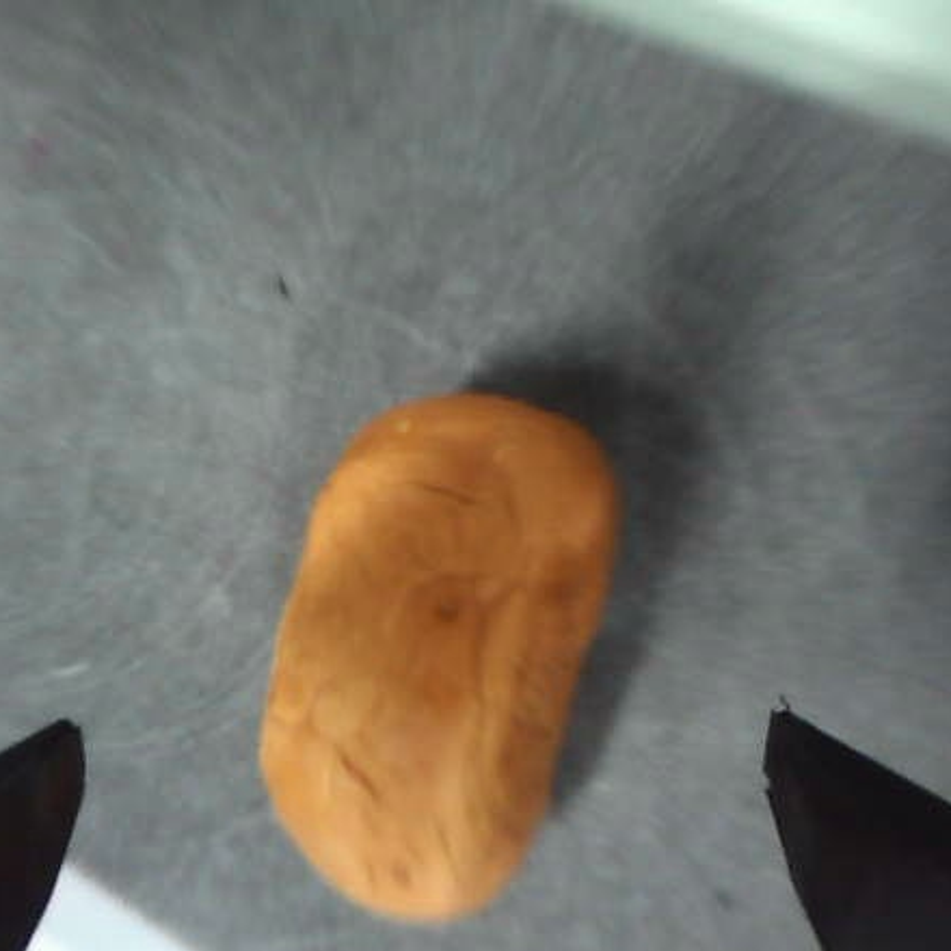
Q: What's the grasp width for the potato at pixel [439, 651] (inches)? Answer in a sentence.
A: The width of the potato at pixel [439, 651] is 1.9 in.
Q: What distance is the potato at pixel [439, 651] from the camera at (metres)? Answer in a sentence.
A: The z-distance from the camera to the potato at pixel [439, 651] is 0.145 m.
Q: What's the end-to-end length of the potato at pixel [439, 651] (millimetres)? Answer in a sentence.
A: From one end to the other, the potato at pixel [439, 651] is roughly 87 mm.
